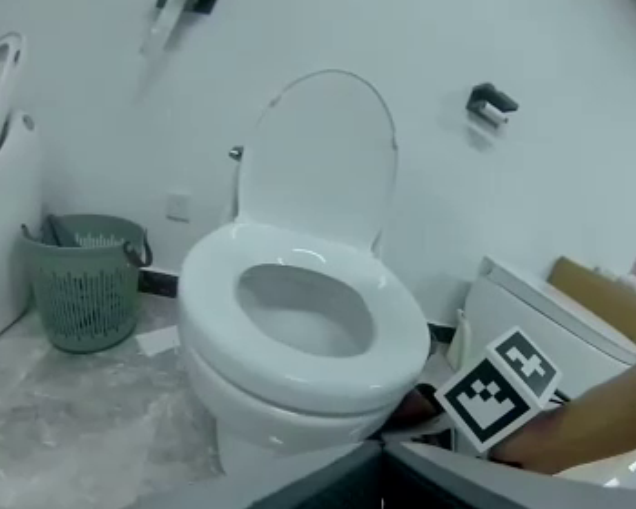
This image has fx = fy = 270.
What distance is the point at (211, 460) from the camera at? (Unit: millimetres) Leave out the unit.
Answer:
473
the depth at the point at (402, 186)? (Unit: millimetres) Leave out the unit.
Answer:
1034
Find the depth of the point at (326, 195). (Unit: millimetres) Leave out the unit.
Answer:
651
